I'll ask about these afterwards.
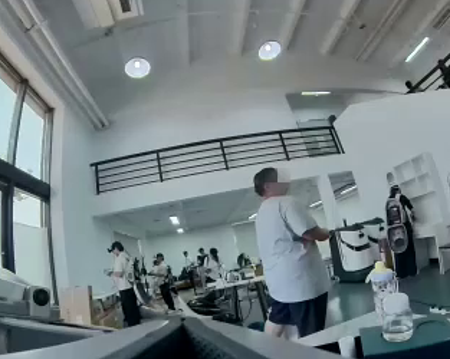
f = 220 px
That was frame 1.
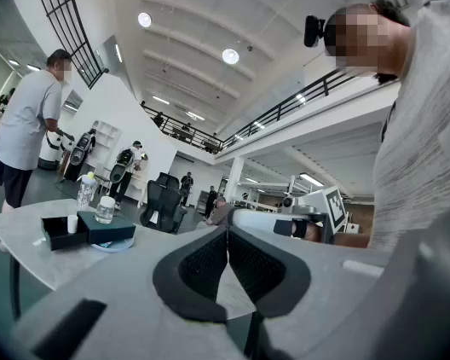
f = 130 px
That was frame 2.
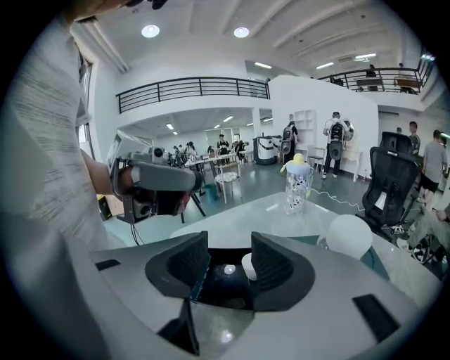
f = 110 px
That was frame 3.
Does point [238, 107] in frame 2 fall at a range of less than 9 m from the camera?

yes

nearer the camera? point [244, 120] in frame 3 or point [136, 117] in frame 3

point [136, 117] in frame 3

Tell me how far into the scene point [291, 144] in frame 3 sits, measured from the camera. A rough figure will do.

approx. 3.3 m

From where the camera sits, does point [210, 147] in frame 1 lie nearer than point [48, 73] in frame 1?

no

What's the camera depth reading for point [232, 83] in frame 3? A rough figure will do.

approx. 3.3 m

